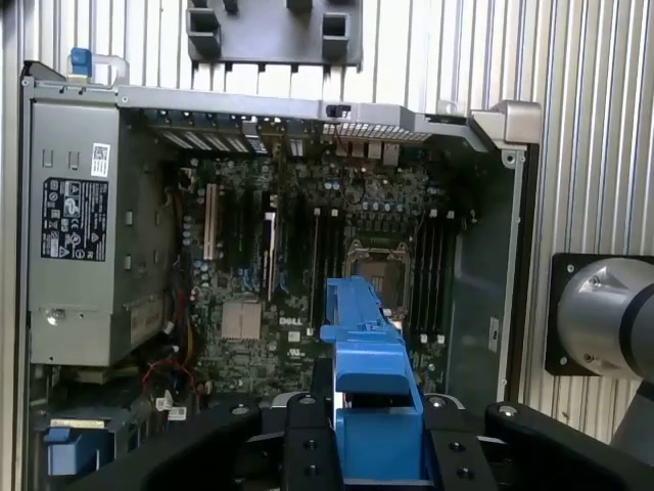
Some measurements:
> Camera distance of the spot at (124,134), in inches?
roughly 13.0 inches
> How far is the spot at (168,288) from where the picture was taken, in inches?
roughly 18.0 inches
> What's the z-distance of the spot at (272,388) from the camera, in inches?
roughly 19.4 inches
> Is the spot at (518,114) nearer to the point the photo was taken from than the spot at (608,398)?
yes
